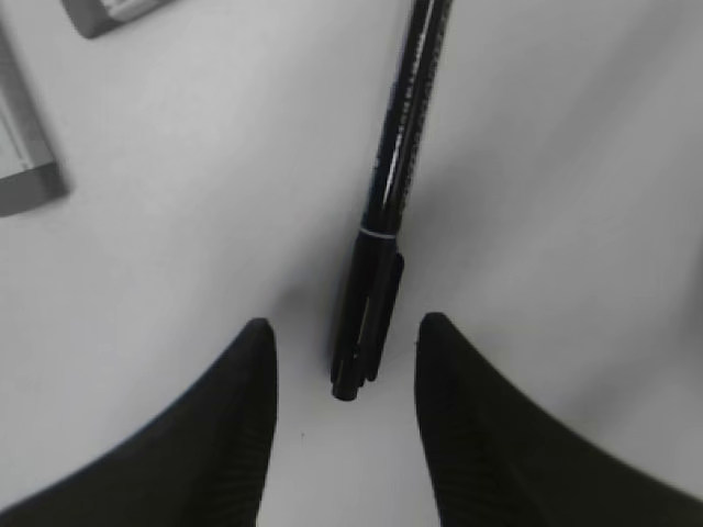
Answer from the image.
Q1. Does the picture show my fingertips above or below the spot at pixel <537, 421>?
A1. above

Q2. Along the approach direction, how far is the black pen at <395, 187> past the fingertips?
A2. 1.9 cm

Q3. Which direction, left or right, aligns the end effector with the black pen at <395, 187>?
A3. right

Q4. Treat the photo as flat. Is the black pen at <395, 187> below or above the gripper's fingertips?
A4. above

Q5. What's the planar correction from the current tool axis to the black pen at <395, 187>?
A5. 1.1 cm right, then 3.3 cm up

